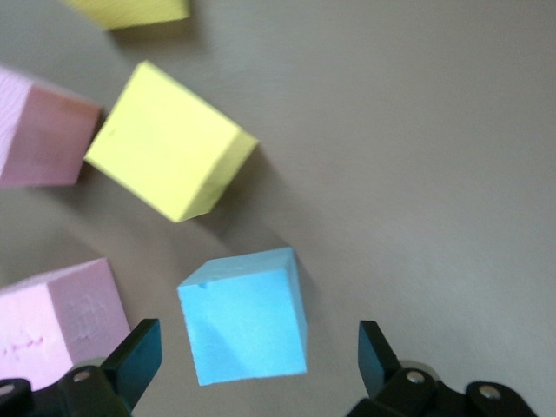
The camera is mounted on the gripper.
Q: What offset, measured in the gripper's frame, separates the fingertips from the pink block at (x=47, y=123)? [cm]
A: left: 12.9, up: 11.1, forward: 4.4
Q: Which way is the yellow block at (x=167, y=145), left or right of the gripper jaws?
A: left
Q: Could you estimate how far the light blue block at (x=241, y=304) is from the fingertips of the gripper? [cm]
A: 2.1
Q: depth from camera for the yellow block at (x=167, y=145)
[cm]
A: 17.4
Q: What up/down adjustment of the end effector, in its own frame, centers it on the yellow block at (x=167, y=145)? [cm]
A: up: 9.6
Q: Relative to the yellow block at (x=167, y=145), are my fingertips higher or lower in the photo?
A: lower
